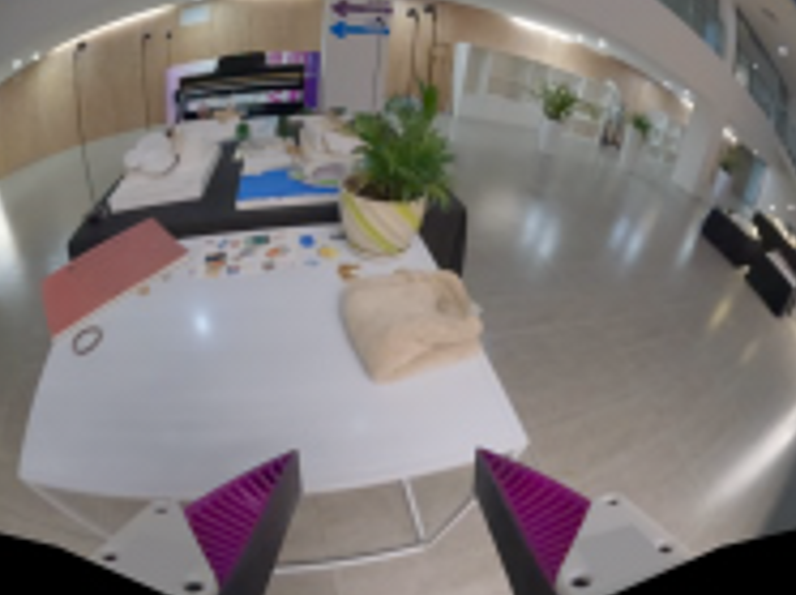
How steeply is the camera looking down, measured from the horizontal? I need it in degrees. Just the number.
40
